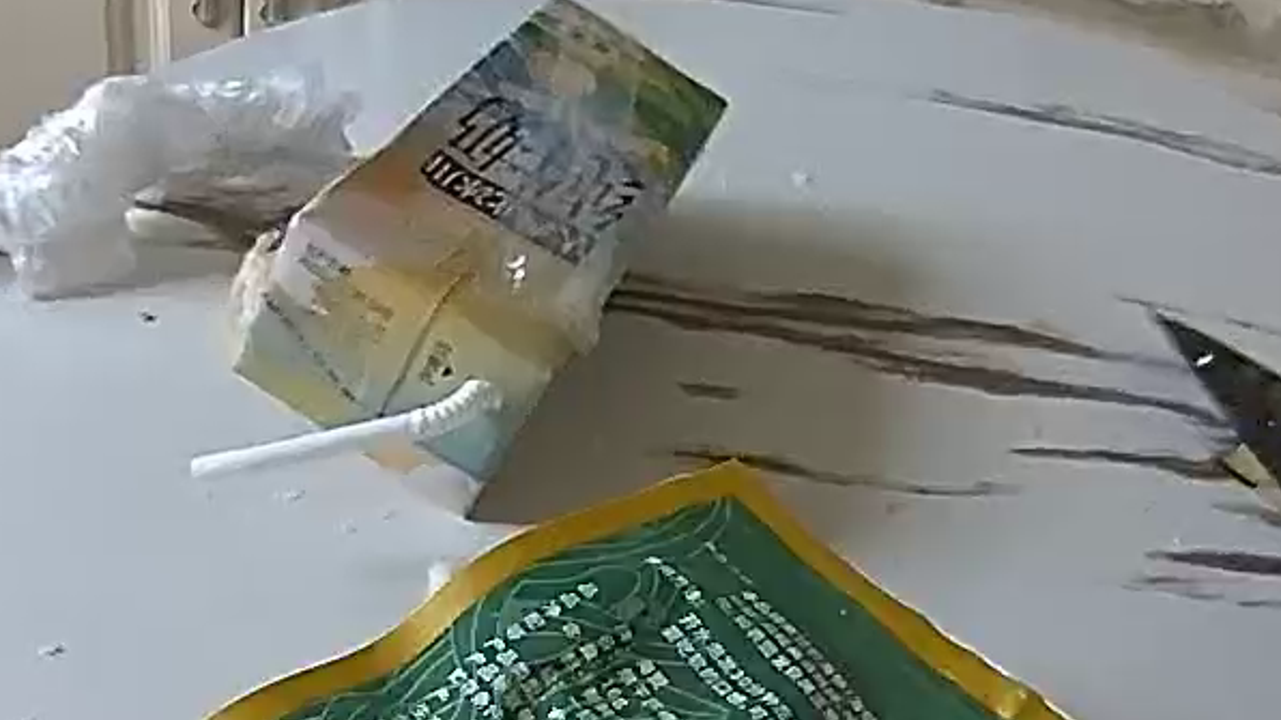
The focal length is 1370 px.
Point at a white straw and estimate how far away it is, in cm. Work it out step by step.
Position in the image: (469, 400)
Edge pixels: (199, 479), (495, 397)
Span in pixels = √((495 − 199)² + (479 − 397)²) = 307 px
True span ≈ 5.6 cm
Depth = focal length × true span / span in pixels = 1370 × 5.6 / 307 = 25.0 cm
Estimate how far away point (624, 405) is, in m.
0.272
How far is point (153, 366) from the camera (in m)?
0.265
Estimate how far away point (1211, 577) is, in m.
0.252
